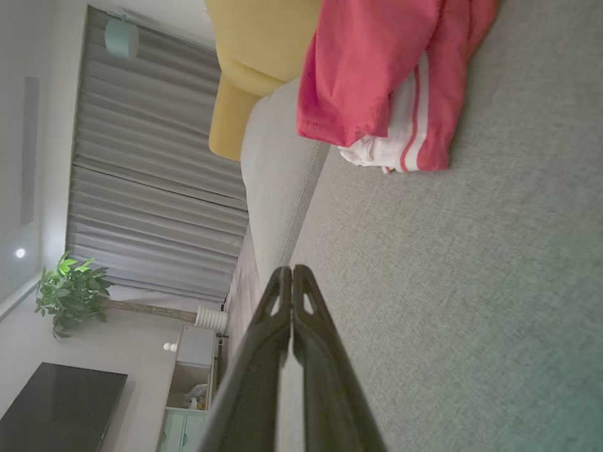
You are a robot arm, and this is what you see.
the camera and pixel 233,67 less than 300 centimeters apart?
yes
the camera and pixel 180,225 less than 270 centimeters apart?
no
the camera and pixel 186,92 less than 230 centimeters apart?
no
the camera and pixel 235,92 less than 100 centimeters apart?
no
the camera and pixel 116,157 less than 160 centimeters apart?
no
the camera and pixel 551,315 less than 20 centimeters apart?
yes
